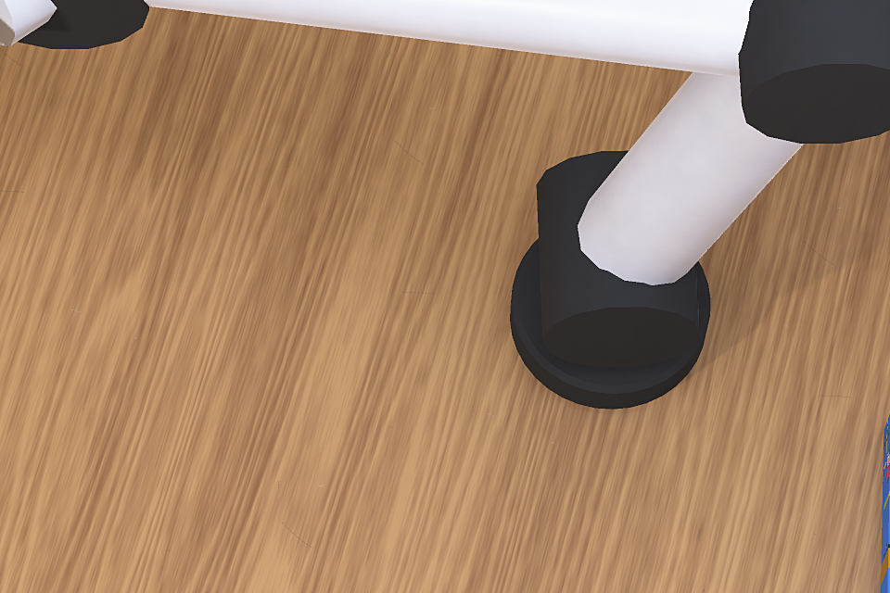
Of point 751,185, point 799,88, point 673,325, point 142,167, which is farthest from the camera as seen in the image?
point 142,167

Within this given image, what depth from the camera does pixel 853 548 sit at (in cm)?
233.8

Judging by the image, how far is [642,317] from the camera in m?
2.259

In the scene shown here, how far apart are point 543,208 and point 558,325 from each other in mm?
86

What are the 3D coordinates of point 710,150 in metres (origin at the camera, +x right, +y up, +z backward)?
(0.154, 0.085, -2.100)

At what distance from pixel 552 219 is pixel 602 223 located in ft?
0.220

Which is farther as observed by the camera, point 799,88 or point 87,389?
point 87,389

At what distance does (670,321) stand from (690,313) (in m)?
0.013

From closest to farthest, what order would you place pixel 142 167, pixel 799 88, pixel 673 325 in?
pixel 799 88 < pixel 673 325 < pixel 142 167

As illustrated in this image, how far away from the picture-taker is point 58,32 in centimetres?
218.0

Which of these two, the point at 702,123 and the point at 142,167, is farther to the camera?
the point at 142,167

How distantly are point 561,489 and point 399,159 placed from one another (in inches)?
10.24

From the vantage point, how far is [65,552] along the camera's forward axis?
2325 mm

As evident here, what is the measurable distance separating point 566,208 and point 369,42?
261mm

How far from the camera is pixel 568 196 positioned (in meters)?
2.286

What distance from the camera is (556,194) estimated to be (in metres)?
2.296

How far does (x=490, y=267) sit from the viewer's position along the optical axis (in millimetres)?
2412

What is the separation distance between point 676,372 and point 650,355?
4.1 centimetres

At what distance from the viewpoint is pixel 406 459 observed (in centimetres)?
235.6

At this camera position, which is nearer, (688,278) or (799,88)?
(799,88)

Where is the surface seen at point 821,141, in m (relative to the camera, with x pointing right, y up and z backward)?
(0.212, 0.087, -2.035)

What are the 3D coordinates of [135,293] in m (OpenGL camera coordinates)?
(-0.205, 0.002, -2.399)

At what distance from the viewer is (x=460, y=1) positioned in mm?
2053
